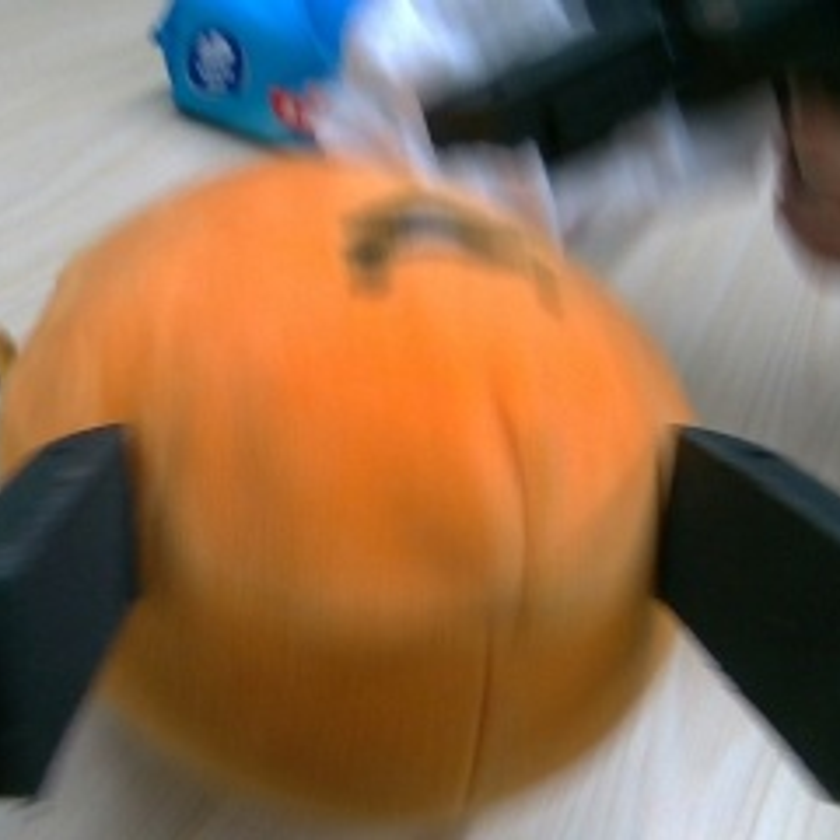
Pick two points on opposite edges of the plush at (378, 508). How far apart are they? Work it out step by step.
Physical size ≈ 9.4 cm
Endpoints: (202, 178), (526, 787)
Apparent size = √((526 - 202)² + (787 - 178)²) = 690 px
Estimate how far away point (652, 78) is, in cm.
12.2
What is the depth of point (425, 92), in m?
0.123
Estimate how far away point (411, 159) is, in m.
0.128
